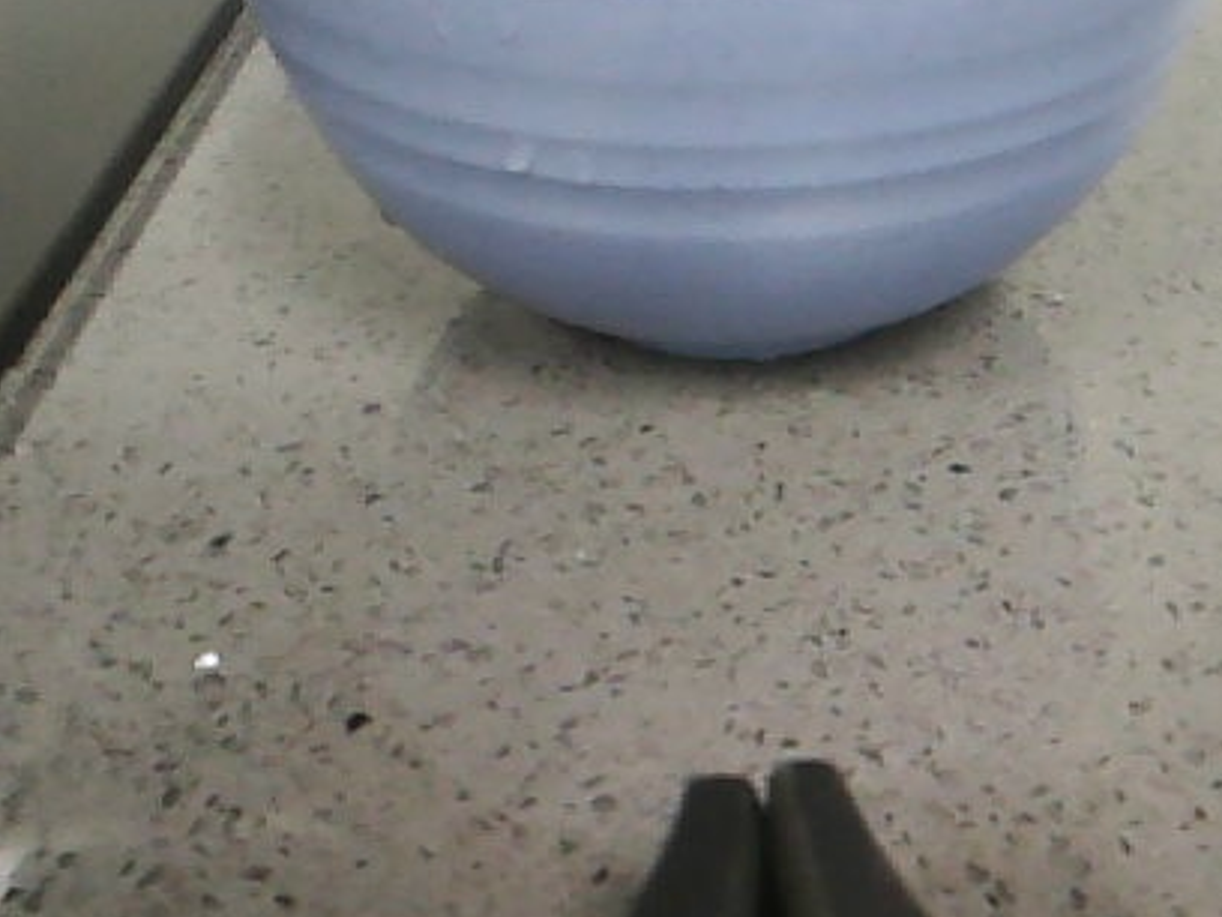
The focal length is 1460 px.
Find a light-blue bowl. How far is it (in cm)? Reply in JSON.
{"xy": [726, 73], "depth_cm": 17.0}
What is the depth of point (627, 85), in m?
0.169
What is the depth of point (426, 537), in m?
0.198
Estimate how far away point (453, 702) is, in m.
0.174
